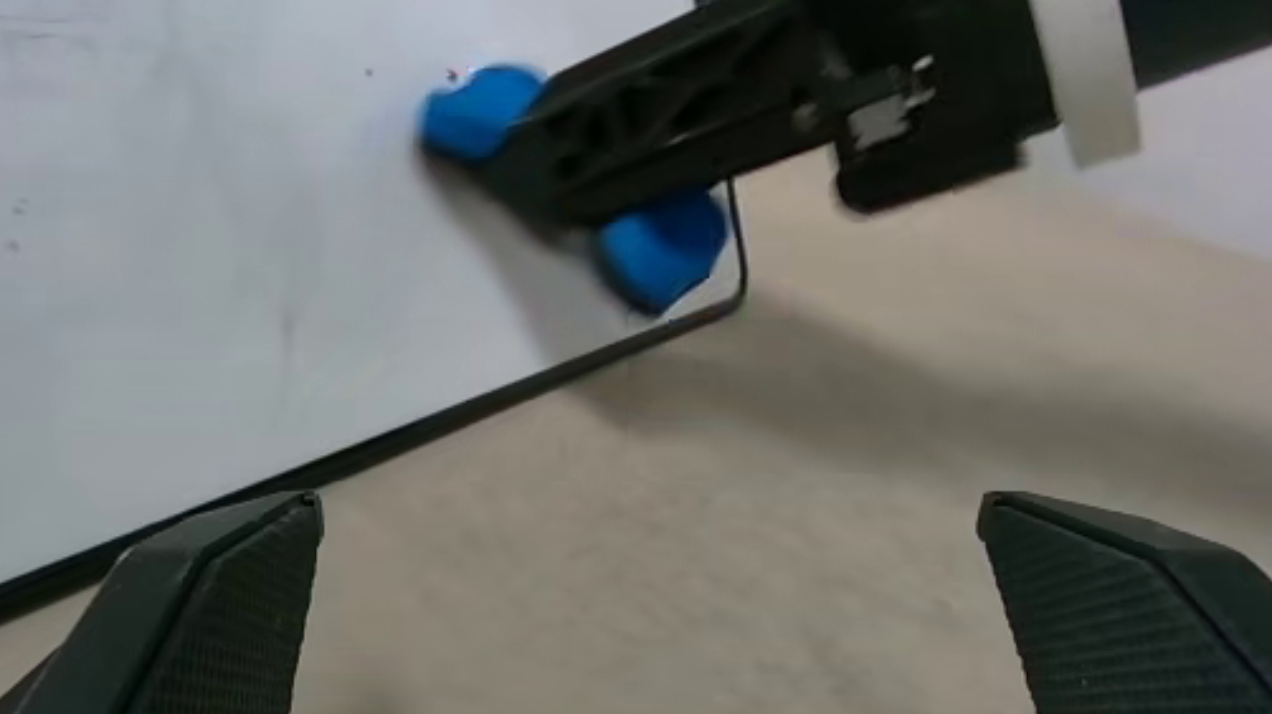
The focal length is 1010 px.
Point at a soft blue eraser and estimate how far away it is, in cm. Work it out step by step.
Location: (464, 125)
Edge pixels: (441, 153), (506, 66)
Apparent size = sqrt((506 - 441)^2 + (153 - 66)^2) = 109 px
Physical size: about 2.1 cm
Distance = focal length * physical size / apparent size = 1010 * 2.1 / 109 = 19.5 cm
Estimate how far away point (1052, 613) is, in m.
0.091
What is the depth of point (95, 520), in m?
0.151
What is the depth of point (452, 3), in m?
0.197
